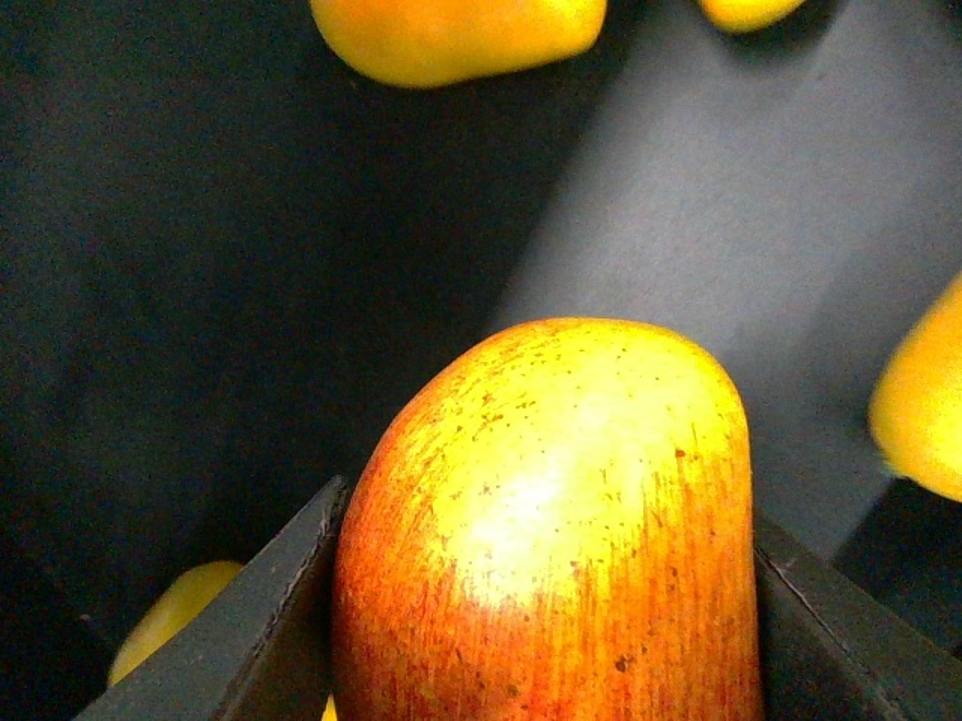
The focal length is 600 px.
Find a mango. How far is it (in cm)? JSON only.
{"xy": [550, 512], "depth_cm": 6.8}
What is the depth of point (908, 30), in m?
0.190
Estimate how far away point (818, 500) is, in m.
0.207
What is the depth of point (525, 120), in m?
0.232
